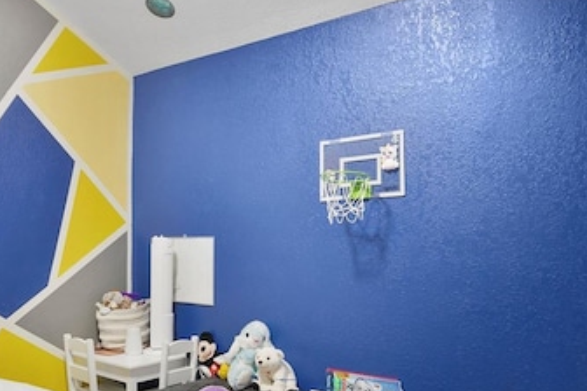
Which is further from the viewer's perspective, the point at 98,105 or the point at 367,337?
the point at 98,105

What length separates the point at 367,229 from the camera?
2856mm

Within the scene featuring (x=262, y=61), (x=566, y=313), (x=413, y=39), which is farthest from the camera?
(x=262, y=61)

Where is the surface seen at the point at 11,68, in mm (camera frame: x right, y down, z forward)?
(-1626, -724, 3138)

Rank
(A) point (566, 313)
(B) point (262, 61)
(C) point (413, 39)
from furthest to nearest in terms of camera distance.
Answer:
(B) point (262, 61) > (C) point (413, 39) > (A) point (566, 313)

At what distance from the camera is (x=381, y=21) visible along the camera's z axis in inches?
114

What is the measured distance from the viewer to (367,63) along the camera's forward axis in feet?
9.60

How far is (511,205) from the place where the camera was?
2511 millimetres

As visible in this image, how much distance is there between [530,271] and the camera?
8.05 ft

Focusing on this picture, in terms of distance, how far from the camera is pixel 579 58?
243cm

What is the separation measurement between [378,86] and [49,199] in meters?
2.02

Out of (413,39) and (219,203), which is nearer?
(413,39)

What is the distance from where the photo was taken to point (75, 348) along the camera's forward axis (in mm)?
3189

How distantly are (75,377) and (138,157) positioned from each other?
1.52 meters

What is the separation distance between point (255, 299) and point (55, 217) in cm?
134

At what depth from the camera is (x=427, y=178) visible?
8.90 feet

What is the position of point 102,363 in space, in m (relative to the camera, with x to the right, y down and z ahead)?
(-1.12, 0.98, 3.09)

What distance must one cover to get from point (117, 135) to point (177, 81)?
56 centimetres

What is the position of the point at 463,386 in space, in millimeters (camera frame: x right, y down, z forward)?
(764, 873, 2553)

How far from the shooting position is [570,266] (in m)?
2.38

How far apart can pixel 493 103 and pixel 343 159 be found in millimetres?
751

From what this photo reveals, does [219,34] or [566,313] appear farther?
[219,34]

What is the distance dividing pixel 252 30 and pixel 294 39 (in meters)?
0.27
